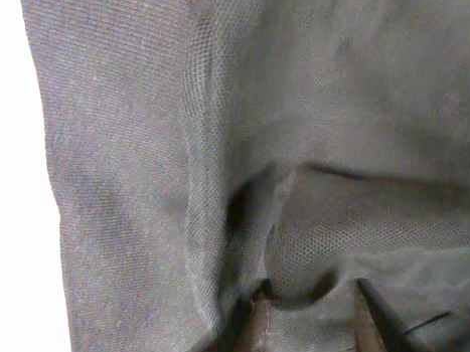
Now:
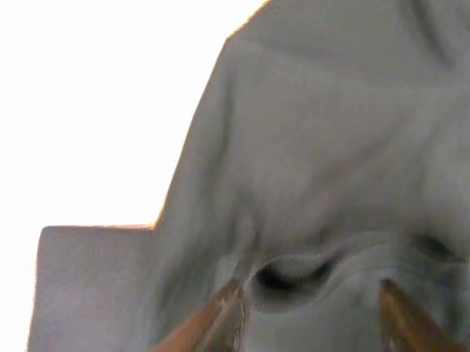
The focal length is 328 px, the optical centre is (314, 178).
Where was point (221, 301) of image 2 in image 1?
on the gripper
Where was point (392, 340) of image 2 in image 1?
on the gripper
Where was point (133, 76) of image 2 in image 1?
out of view
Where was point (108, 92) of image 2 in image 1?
out of view
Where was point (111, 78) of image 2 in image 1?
out of view
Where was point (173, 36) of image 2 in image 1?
out of view
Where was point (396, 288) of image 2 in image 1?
on the gripper
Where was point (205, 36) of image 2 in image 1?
out of view
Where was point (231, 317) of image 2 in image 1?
on the gripper
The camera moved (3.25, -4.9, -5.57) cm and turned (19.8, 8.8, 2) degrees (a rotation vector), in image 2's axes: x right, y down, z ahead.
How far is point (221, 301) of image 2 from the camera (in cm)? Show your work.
Match in image 1: it moves with the camera, so can't triangulate
Depth: about 7.6 cm
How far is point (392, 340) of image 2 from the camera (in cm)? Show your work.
Match in image 1: it moves with the camera, so can't triangulate
Depth: about 7.9 cm
